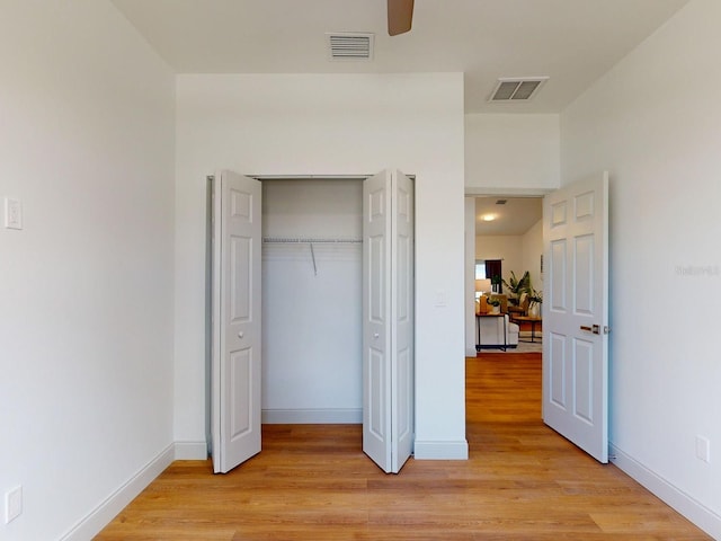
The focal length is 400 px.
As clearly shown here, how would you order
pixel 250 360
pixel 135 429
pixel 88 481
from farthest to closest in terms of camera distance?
pixel 250 360, pixel 135 429, pixel 88 481

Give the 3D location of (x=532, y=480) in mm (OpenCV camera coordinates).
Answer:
(1116, 1365, 2621)

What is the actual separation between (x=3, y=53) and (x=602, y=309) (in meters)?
3.55

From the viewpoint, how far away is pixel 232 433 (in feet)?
9.02

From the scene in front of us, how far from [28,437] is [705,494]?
3.28 metres

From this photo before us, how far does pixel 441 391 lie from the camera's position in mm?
2943

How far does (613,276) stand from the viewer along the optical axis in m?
2.92

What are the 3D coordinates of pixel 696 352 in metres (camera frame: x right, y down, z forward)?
(1.83, 0.44, 2.19)

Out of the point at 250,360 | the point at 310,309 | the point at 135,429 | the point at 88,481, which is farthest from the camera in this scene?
the point at 310,309

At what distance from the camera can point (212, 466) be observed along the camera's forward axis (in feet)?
9.20

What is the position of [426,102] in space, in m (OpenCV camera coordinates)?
(0.49, -1.25, 2.98)

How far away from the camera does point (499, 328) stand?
7250 millimetres

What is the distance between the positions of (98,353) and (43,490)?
64 cm

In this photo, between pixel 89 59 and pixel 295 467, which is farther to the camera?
pixel 295 467

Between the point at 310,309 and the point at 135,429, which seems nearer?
the point at 135,429

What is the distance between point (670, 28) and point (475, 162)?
1.54 meters

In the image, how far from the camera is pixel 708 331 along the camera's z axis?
2119 mm

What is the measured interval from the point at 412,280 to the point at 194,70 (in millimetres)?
2219

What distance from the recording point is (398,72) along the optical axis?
2.98 meters

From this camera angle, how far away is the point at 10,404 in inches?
63.9

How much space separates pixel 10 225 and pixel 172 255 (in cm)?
130

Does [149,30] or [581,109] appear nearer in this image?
[149,30]

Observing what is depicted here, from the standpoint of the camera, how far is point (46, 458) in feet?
5.90
